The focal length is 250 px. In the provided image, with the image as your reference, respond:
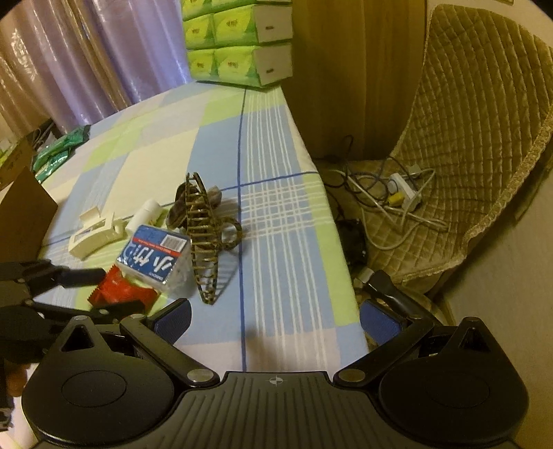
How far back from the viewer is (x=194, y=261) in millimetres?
219

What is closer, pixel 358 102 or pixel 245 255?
pixel 245 255

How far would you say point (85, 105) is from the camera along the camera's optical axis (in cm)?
116.4

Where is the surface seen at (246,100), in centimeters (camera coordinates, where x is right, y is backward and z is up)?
(-5.2, -42.3, 25.0)

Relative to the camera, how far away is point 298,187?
0.908 ft

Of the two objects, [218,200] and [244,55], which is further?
[244,55]

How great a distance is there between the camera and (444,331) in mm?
76

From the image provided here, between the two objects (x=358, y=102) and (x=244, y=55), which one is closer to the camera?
(x=244, y=55)

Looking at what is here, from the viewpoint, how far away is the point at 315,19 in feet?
1.531

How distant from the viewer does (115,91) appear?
1161 millimetres

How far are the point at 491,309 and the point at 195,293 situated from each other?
68.6 centimetres

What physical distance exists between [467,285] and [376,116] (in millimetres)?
574

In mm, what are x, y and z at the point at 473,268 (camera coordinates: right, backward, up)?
(543, -559, -84)

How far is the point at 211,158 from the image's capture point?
0.339 meters

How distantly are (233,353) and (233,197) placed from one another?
0.168 m

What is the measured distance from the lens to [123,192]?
0.343m

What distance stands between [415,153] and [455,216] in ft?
0.753

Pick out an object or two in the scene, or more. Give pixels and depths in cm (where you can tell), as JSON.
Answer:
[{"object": "quilted chair", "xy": [476, 138], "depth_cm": 40.0}, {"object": "brown cardboard box", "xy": [24, 213]}, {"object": "red packet", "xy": [120, 293], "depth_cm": 21.1}]
